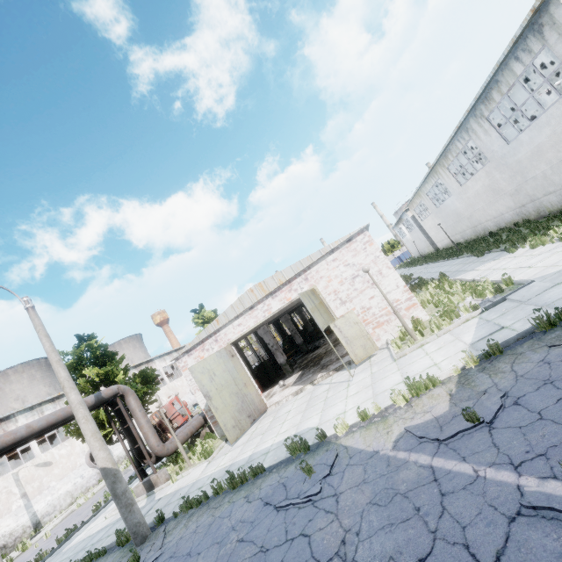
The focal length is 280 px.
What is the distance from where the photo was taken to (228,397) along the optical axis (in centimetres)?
1341

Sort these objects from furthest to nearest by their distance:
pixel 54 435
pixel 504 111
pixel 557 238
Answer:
pixel 54 435
pixel 504 111
pixel 557 238

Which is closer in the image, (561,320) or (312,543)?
(312,543)

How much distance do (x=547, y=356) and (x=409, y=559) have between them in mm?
4452

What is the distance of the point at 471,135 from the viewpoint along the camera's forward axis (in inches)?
742

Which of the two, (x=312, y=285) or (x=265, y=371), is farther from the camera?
(x=265, y=371)

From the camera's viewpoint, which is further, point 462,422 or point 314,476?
point 314,476

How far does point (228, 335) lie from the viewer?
15.2m

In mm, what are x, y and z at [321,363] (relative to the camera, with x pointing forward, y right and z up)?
(17016, 2473, -4972)

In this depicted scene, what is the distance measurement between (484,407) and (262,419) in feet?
35.2

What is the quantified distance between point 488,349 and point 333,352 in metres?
11.8

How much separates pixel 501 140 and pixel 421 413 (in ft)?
60.2

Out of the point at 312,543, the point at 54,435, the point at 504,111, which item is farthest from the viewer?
the point at 54,435

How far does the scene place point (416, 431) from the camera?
5500mm

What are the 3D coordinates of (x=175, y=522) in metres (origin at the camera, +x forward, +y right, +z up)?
(8.56, -3.22, -7.37)

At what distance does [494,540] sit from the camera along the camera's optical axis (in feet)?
10.1

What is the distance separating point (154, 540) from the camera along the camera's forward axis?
826 cm

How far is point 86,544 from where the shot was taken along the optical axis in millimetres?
11930

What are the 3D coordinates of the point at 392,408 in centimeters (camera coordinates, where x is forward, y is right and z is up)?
(707, 279, -321)

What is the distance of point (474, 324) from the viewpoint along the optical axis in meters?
8.85

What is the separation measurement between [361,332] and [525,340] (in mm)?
6288

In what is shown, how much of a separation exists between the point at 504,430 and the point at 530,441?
1.46 ft

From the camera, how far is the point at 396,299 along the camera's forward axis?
1283 cm
